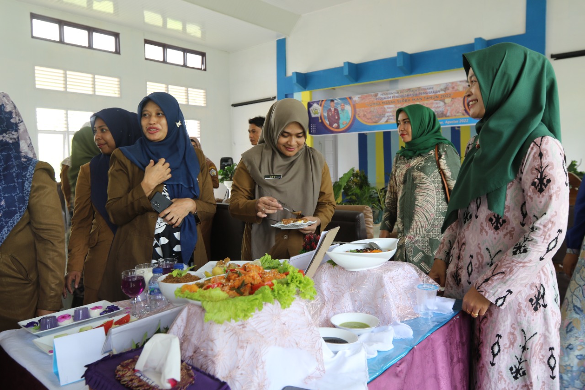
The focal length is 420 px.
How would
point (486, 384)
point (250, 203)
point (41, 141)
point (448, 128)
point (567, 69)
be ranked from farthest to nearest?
point (41, 141) → point (448, 128) → point (567, 69) → point (250, 203) → point (486, 384)

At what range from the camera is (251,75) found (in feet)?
31.6

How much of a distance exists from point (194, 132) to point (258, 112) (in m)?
1.60

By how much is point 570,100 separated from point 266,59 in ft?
19.6

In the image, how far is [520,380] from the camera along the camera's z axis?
1.32 meters

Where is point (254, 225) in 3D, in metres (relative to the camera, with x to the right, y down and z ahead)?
(-0.19, 0.16, 2.13)

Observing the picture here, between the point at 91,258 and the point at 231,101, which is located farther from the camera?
the point at 231,101

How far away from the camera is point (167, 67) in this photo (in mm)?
9031

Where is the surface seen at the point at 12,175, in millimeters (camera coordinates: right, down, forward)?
(-1035, -71, 1541)

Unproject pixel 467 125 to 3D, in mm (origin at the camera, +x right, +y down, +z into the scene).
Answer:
(2413, -965, 5762)

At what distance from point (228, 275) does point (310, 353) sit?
0.97ft

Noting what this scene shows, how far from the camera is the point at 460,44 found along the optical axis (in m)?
5.82

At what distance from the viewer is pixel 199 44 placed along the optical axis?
31.4ft

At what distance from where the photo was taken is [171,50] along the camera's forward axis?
919 centimetres

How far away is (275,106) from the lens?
212cm

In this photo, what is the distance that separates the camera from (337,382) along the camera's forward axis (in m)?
0.96

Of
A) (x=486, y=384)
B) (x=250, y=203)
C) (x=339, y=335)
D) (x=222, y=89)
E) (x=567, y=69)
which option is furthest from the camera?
(x=222, y=89)

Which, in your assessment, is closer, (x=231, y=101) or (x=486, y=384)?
(x=486, y=384)

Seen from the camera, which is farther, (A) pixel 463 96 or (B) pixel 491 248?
(A) pixel 463 96

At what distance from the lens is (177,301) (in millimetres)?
1134

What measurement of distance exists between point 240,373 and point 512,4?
603 centimetres

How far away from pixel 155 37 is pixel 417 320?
29.3 feet

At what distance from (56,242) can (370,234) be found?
2.81 metres
